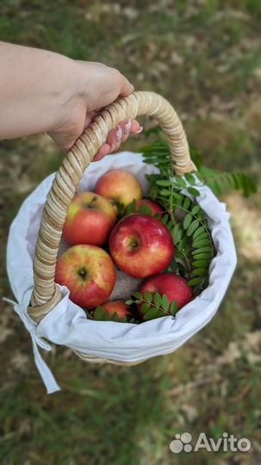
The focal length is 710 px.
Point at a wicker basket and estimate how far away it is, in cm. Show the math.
Position in the image: (71, 182)
Edge pixels: (27, 311), (149, 94)
Size in pixels = √((149 - 27)² + (311 - 94)²) = 249 px
Actual size ≈ 25.2 cm
Depth = focal length · actual size / size in pixels = 710 · 25.2 / 249 = 71.9 cm
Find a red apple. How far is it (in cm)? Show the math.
Position in the image: (140, 245)
Edge pixels: (114, 226), (168, 264)
Size in pixels = √((168 - 114)² + (264 - 226)²) = 66 px
Actual size ≈ 7.7 cm
Depth = focal length · actual size / size in pixels = 710 · 7.7 / 66 = 82.8 cm
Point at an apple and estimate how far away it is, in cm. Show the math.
Position in the image: (86, 275)
Edge pixels: (70, 247), (103, 302)
Size in pixels = √((103 - 70)² + (302 - 247)²) = 64 px
Actual size ≈ 7.5 cm
Depth = focal length · actual size / size in pixels = 710 · 7.5 / 64 = 83.2 cm
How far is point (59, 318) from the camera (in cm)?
76.5
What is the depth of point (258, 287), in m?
1.21
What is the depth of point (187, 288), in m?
0.83
